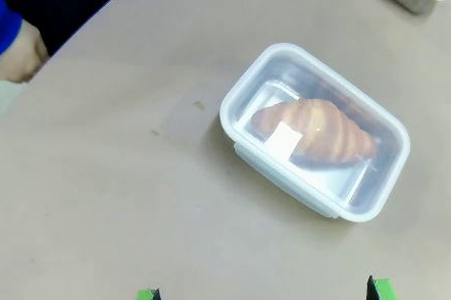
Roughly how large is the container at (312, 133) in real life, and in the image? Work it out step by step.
Actual span ≈ 19.3 cm
Edges: (240, 80), (390, 190)
Span in pixels = √((390 − 240)² + (190 − 80)²) = 186 px
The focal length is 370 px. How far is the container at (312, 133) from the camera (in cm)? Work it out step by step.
Distance from the camera = focal length × actual span ÷ span in pixels = 370 × 19.3 ÷ 186 = 38.4 cm
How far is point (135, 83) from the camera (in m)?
0.399
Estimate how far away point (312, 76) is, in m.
0.391
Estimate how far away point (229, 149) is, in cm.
40.4
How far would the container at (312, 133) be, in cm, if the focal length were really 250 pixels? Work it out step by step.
Distance from the camera = focal length × actual span ÷ span in pixels = 250 × 19.3 ÷ 186 = 25.9 cm
